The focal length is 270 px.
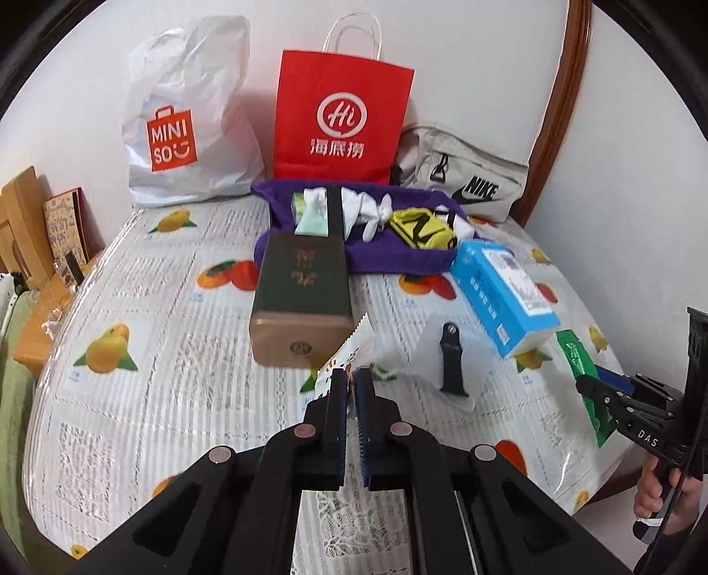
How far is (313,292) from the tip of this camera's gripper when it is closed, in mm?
99

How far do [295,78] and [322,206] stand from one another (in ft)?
0.800

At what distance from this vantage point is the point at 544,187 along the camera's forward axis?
0.614 metres

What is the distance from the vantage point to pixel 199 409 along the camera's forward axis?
18.7 centimetres

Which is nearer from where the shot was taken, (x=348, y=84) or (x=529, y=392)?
(x=529, y=392)

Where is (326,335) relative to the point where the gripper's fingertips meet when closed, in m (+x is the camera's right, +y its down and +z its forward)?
(-0.017, -0.013, 0.074)

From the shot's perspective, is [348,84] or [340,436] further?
[348,84]

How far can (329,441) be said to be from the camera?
7.2 centimetres

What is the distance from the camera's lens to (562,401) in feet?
0.818

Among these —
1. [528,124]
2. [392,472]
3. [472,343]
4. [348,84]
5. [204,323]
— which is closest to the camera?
[392,472]

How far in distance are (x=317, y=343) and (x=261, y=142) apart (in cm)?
48.1

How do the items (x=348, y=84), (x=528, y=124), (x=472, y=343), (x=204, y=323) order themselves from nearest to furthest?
(x=204, y=323), (x=472, y=343), (x=348, y=84), (x=528, y=124)

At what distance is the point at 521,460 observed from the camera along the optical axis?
19.7 centimetres

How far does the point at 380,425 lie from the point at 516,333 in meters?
0.252

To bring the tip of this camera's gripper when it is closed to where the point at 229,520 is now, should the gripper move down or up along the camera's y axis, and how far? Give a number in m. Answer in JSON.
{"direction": "down", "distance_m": 0.018}

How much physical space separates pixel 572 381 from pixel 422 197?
0.422 metres

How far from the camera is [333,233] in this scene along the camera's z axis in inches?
13.31

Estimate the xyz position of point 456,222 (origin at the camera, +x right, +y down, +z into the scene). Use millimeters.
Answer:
(175, -139, 404)

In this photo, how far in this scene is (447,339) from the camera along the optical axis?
0.285 metres

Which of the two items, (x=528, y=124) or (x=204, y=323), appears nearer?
(x=204, y=323)

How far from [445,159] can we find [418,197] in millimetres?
104

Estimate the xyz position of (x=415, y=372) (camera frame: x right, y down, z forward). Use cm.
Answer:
(6.3, 6.3, 25.2)

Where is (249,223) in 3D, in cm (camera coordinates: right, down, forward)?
(-14.9, -12.5, 37.3)

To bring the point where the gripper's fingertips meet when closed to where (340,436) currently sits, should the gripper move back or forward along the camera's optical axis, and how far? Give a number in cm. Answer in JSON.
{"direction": "back", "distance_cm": 5.5}

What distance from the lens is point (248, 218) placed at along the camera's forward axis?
0.384m

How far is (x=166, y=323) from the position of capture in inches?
9.16

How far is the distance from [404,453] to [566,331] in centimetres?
23.6
